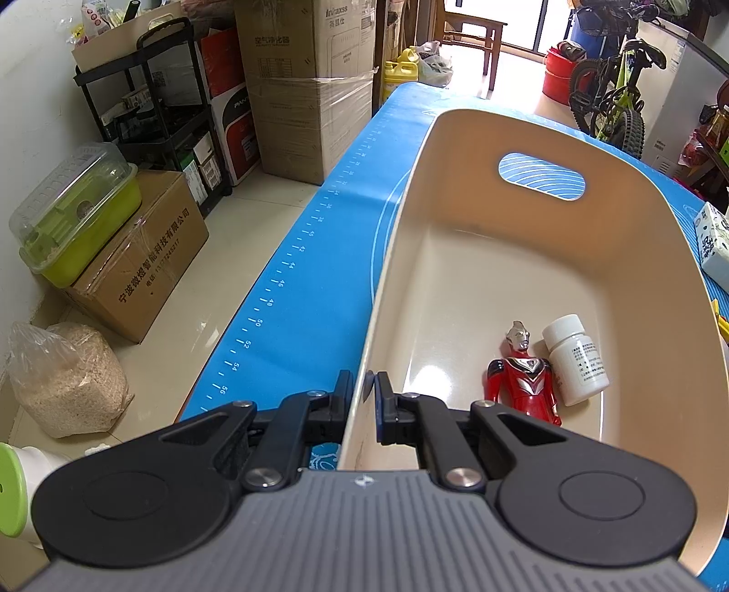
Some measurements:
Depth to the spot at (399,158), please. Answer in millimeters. ~363 mm
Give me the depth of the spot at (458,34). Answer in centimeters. ~145.2 cm
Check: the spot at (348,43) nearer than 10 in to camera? nope
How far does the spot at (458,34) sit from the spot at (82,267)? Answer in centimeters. ~204.9 cm
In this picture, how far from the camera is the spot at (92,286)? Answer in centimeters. ~52.8 cm
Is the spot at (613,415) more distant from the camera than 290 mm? nope
